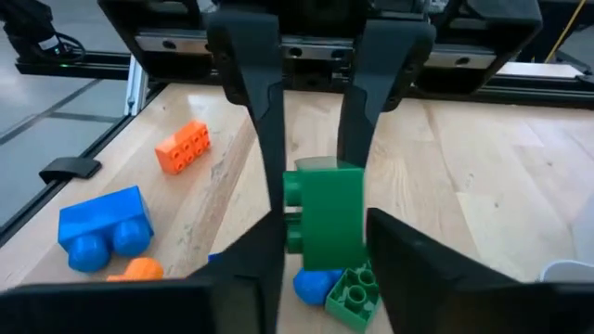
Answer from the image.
Q1. Check if the blue block at 311,284 is closer to camera than the spot at 368,237. Return a boolean.
A1. false

Q2. Check if the spot at 555,180 is closer to camera than the spot at 409,68. Return a boolean.
A2. false

Q3. Check if the green block at 353,297 is closer to camera than the studs at 292,189. Return a boolean.
A3. false

Q4. Check if the spot at 447,13 is closer to camera than the spot at 419,127. Return a boolean.
A4. true

Q5. Check if the spot at 319,302 is closer to camera than the spot at 368,101. Return a boolean.
A5. false

